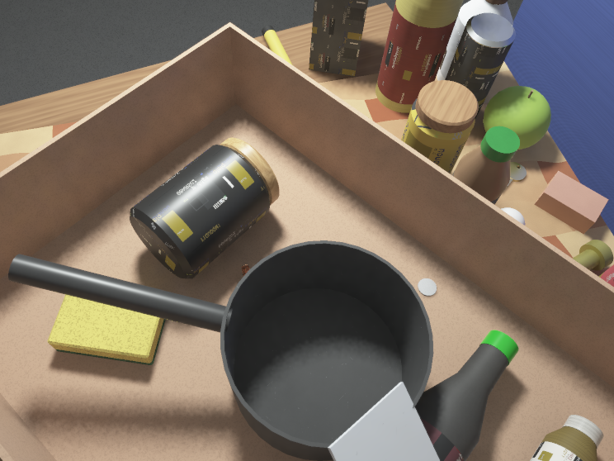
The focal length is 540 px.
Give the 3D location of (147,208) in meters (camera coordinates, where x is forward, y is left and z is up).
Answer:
(0.486, 0.145, 0.020)

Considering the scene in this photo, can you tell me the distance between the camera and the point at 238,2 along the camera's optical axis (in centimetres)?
208.2

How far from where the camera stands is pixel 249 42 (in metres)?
0.562

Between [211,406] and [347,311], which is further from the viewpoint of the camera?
[347,311]

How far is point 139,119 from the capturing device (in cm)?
54.9

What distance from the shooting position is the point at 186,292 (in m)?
0.540

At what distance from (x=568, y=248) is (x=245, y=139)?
387 mm

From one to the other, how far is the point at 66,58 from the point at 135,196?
5.093 ft

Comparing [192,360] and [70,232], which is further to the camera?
[70,232]

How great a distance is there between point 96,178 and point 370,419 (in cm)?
36.6

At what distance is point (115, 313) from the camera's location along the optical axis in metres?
0.499

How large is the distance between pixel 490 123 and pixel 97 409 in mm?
515

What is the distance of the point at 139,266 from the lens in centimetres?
55.2

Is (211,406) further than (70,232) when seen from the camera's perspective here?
No

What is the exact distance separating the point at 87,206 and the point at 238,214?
0.178m

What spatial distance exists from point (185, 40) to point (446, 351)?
1.745 meters

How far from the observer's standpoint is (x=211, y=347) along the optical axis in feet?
1.687

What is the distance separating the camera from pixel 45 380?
490 mm

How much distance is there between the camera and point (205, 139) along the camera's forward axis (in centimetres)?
63.8

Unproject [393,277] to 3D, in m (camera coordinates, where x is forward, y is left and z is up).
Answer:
(0.468, -0.075, -0.041)

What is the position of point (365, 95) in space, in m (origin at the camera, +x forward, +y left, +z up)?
(0.693, -0.075, 0.174)
